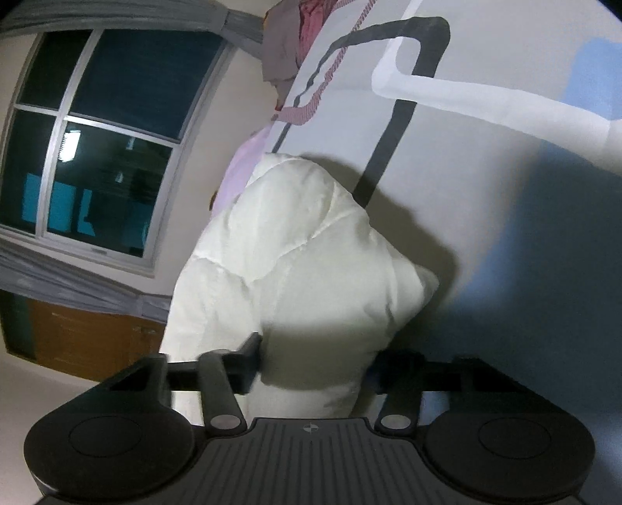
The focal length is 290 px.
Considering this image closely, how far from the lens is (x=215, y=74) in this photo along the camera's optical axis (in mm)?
1345

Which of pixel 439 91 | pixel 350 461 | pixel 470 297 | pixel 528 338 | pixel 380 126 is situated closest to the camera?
pixel 350 461

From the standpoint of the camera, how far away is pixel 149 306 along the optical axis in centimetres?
167.7

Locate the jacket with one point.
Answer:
(295, 264)

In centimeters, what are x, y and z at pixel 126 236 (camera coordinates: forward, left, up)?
(161.3, 122.1, 21.5)

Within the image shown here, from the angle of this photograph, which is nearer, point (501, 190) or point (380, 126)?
point (501, 190)

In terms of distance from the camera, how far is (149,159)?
1466 mm

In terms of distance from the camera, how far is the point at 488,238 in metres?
0.109

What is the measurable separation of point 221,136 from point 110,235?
0.962 metres

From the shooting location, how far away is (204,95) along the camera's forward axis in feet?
4.559

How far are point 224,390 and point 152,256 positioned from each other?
76.85 inches

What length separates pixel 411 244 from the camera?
14.7 centimetres

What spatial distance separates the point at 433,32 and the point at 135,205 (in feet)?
6.113

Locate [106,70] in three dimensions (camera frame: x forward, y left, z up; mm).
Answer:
(1079, 1221, 1172)

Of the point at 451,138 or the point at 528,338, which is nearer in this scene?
the point at 528,338

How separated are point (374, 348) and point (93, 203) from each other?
2008 mm

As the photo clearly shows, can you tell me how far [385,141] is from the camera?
0.180 meters

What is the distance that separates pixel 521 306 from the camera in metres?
0.092
